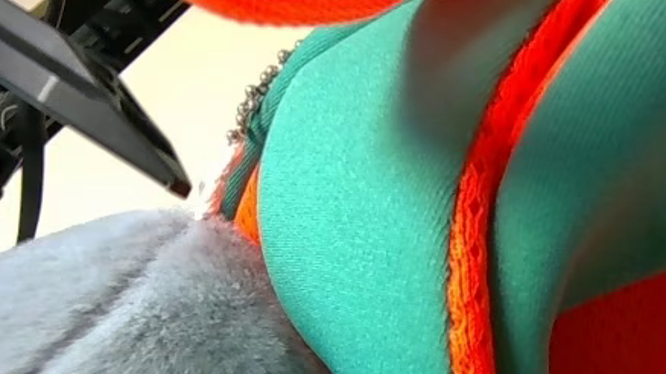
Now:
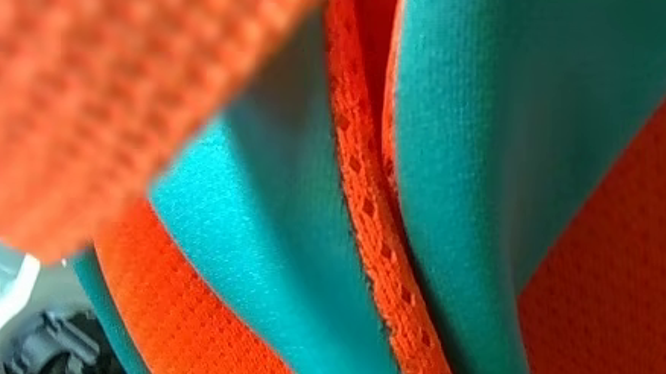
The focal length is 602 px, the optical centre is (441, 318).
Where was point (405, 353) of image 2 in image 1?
moved
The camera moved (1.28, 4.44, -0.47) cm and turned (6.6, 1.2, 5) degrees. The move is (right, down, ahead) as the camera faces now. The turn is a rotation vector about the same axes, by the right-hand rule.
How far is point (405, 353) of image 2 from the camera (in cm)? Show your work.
Match in image 1: it moved, so can't triangulate
Depth by eye: about 7.2 cm
